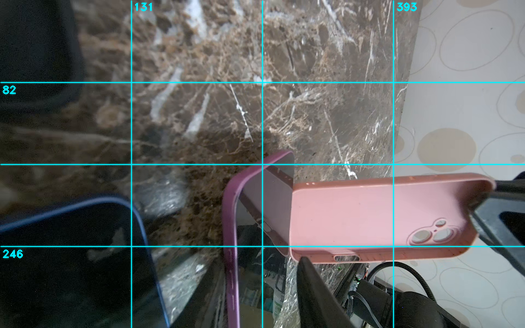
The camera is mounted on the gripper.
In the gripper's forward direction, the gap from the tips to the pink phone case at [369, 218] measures 5.6cm.
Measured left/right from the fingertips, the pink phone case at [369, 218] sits 9.3cm to the right.
